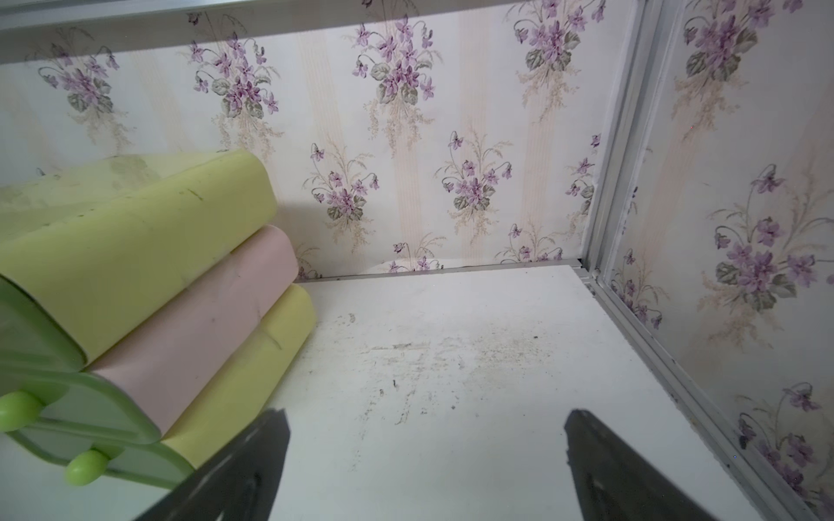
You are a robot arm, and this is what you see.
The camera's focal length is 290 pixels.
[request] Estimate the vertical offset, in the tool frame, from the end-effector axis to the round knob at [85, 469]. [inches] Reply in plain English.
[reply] The gripper's vertical error to the round knob at [85, 469], expressed in its own frame, is 6.2 in down.
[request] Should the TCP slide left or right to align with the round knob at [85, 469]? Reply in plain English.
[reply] The round knob at [85, 469] lies to the gripper's left.
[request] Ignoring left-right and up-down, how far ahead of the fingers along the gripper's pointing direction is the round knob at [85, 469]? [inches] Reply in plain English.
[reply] The approach depth from the fingertips to the round knob at [85, 469] is about 3.0 in.
